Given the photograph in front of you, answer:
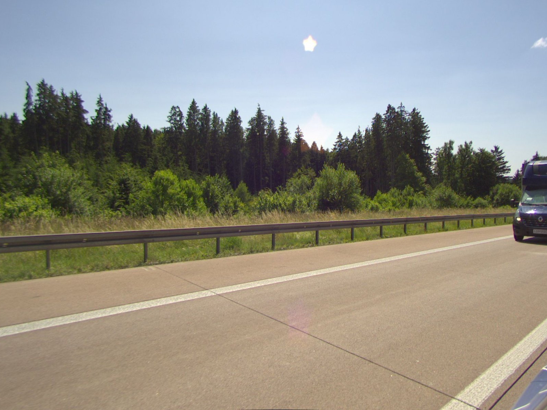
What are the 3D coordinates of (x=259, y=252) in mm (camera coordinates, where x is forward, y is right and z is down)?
(9888, -400, 1318)

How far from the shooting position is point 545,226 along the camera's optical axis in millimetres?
12299

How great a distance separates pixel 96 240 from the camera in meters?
7.57

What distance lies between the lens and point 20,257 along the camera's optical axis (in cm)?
840

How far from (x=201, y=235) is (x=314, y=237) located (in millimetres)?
4800

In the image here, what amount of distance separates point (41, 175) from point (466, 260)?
26.8 meters

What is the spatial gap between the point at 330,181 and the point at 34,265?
111ft

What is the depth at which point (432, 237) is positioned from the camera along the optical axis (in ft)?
44.8

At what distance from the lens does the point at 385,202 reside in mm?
51079

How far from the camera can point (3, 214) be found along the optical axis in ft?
66.7

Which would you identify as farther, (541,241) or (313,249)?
(541,241)

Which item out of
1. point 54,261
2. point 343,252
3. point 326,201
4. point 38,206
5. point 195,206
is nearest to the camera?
point 54,261

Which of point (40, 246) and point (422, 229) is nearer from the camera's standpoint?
point (40, 246)

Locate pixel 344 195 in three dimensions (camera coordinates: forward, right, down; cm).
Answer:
(3734, 791, -95)

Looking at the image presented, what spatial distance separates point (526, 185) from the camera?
1478 cm

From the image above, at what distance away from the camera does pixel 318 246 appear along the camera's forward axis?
1094 centimetres

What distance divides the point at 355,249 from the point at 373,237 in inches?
155

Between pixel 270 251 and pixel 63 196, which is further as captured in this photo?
pixel 63 196

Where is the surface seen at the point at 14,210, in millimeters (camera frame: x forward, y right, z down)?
(20349, -15238, 303)

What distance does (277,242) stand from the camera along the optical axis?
1197 centimetres

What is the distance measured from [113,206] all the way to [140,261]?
24.4 m

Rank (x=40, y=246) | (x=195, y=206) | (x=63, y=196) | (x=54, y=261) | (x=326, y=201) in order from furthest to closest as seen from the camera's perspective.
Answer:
(x=326, y=201) → (x=195, y=206) → (x=63, y=196) → (x=54, y=261) → (x=40, y=246)

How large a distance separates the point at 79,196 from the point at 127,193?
5961mm
